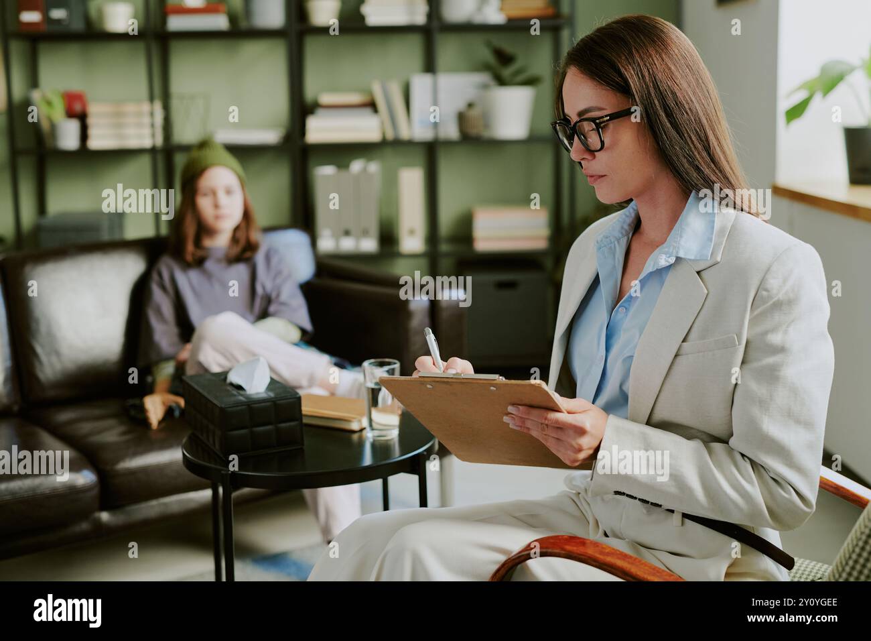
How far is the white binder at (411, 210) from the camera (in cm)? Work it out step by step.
Edge pixels: (411, 166), (412, 254)
Real size ~ 38.2 cm
Apparent size = sqrt((412 - 411)**2 + (254 - 166)**2) = 88 px
Focal length ~ 950 px
Depth = focal length * real size / apparent size = 950 * 38.2 / 88 = 412.4 cm
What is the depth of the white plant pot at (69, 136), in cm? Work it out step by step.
Edge pixels: (66, 117), (66, 151)
Real size ~ 14.4 cm
Apparent size = 151 - 117 = 34 px
Depth = focal length * real size / apparent size = 950 * 14.4 / 34 = 402.4 cm
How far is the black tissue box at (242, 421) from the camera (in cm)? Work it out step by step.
Edge pixels: (184, 414), (302, 414)
Real size ~ 23.0 cm
Apparent size = 302 - 184 = 118 px
Depth = focal length * real size / apparent size = 950 * 23.0 / 118 = 185.2 cm
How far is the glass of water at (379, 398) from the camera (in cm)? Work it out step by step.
Edge pixels: (381, 359), (382, 439)
Real size ~ 16.4 cm
Apparent size = sqrt((382 - 381)**2 + (439 - 359)**2) = 80 px
Depth = focal length * real size / apparent size = 950 * 16.4 / 80 = 194.7 cm
